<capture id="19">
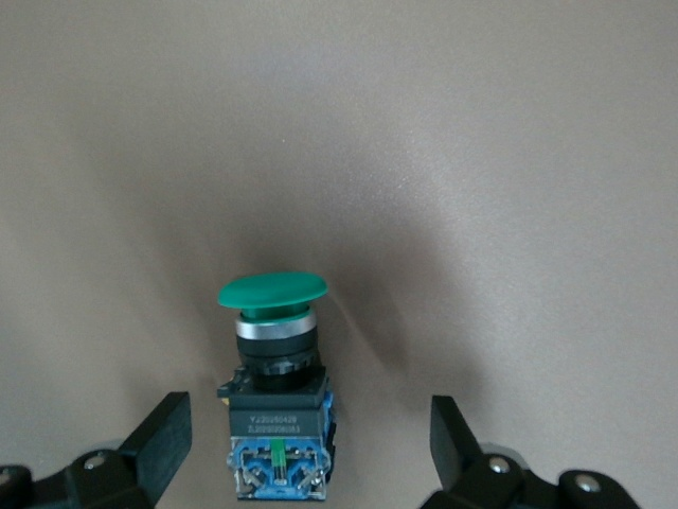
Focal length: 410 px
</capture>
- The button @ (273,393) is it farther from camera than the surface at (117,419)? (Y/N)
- N.
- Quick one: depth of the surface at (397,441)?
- About 7 inches.
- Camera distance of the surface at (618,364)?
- About 6 inches.
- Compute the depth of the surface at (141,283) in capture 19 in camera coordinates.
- About 7 inches.
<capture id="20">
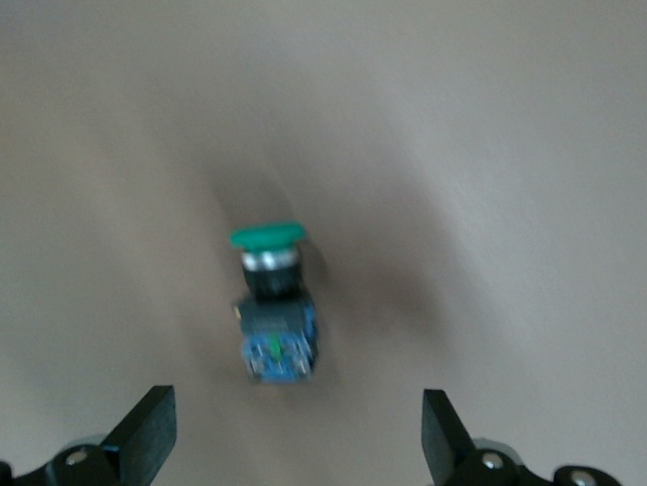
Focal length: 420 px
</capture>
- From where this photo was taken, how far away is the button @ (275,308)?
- About 8 inches.
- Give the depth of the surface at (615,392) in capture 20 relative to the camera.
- About 8 inches.
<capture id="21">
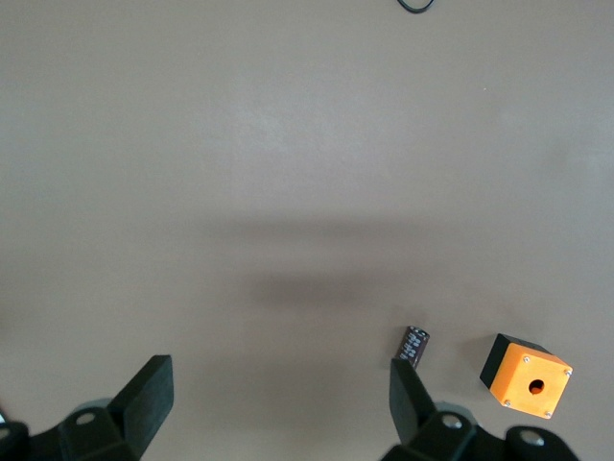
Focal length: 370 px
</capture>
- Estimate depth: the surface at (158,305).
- About 21 inches.
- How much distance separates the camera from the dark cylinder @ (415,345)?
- About 20 inches.
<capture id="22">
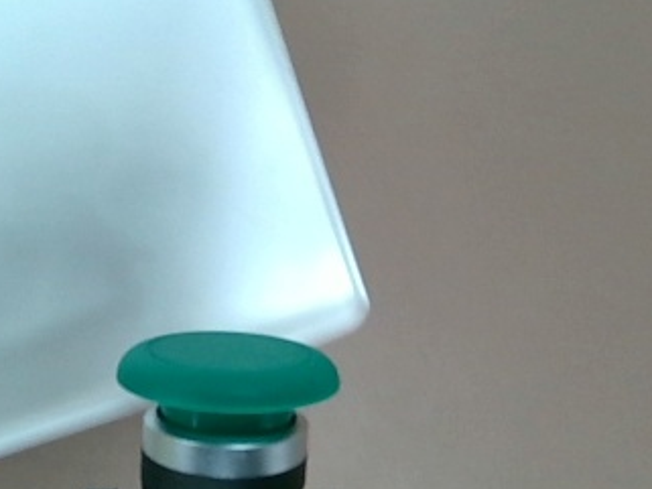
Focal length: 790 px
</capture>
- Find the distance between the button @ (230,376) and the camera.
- About 5 inches.
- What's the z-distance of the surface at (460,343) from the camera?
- About 15 inches.
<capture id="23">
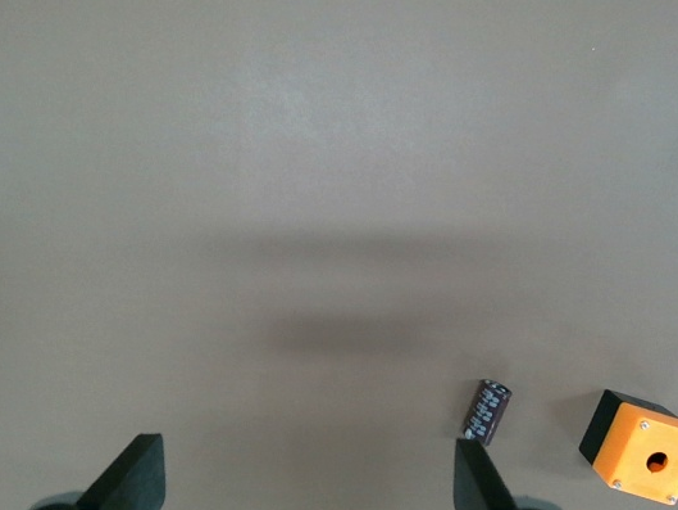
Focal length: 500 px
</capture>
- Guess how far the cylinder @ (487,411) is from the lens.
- About 19 inches.
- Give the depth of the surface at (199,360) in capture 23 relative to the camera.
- About 20 inches.
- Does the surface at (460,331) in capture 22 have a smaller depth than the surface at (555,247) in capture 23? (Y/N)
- Y.
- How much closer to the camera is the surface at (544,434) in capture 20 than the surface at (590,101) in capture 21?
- 10 inches.
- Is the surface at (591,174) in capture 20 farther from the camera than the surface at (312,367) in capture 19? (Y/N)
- Y.
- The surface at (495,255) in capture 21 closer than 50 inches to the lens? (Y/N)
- Y.
